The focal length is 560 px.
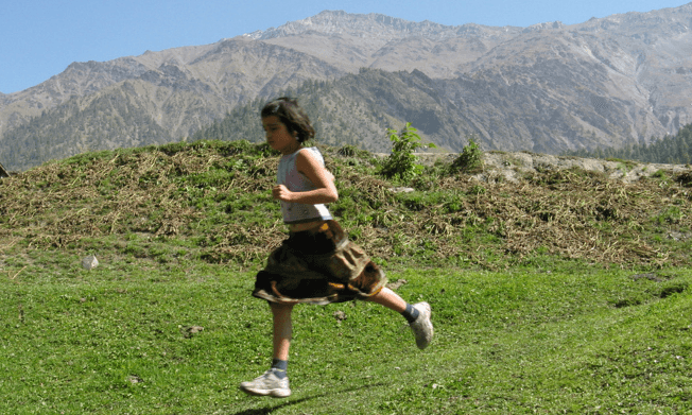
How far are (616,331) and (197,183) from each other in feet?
45.2

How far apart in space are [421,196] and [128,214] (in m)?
8.80

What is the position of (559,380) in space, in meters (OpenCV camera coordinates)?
(1.98, 1.60, 5.24)

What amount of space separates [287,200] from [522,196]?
46.0 feet

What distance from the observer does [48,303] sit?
961 centimetres

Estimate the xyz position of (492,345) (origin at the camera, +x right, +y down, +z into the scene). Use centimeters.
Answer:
(209, 196, 803)

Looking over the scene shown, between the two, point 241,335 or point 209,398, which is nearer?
point 209,398

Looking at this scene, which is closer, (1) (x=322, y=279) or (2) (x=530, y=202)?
(1) (x=322, y=279)

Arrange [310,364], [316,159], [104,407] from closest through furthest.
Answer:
1. [316,159]
2. [104,407]
3. [310,364]

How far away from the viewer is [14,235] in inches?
593

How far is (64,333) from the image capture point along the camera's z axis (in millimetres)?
8679

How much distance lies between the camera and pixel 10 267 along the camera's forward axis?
42.2 feet

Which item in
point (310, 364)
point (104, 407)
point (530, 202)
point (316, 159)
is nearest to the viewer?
point (316, 159)

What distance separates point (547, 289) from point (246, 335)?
19.8 ft

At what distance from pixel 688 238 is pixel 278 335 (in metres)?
13.5

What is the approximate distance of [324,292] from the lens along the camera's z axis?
5.27m

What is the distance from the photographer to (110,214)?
16120 millimetres

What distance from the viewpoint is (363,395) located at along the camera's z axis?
591 cm

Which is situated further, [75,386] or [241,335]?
[241,335]

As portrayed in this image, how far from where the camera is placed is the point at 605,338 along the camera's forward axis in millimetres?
7167

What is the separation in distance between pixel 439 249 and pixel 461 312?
4.62m

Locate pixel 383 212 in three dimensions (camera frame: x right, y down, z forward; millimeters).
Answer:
(1106, 152, 16397)

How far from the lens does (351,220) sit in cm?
1606
